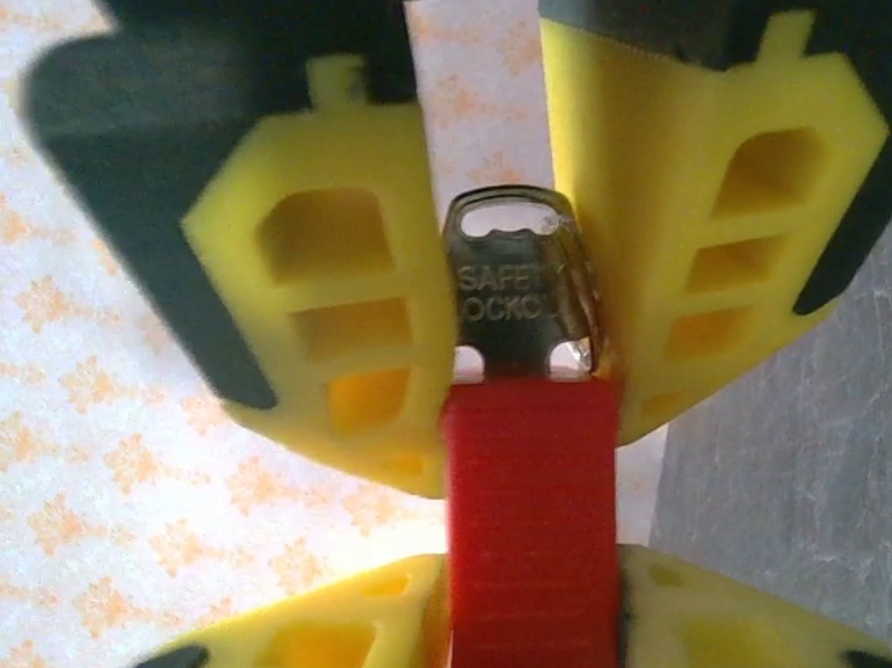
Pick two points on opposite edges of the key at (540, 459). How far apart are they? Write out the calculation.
Actual size ~ 1.9 cm
Endpoints: (450, 461), (615, 458)
Size in pixels = sqrt((615 - 450)**2 + (461 - 458)**2) = 165 px
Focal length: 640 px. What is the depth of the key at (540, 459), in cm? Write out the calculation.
Depth = focal length * actual size / size in pixels = 640 * 1.9 / 165 = 7.4 cm
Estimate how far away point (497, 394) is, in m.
0.074
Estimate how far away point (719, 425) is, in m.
0.508
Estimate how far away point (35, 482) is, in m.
0.631
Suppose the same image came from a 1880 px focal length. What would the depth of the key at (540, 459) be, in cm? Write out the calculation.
Depth = focal length * actual size / size in pixels = 1880 * 1.9 / 165 = 21.6 cm
